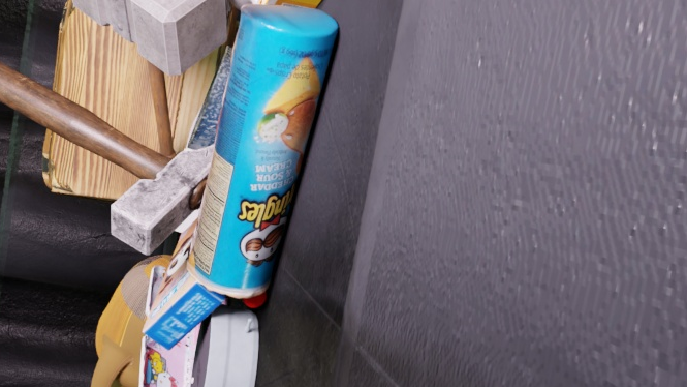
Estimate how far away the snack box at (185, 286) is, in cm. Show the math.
Edges: (200, 224), (144, 333)
True size ≈ 11.3 cm
Size in the image = √((200 − 144)² + (333 − 224)²) = 123 px
Focal length ≈ 950 px
Distance from the camera = focal length × true size / size in the image = 950 × 11.3 / 123 = 87.3 cm
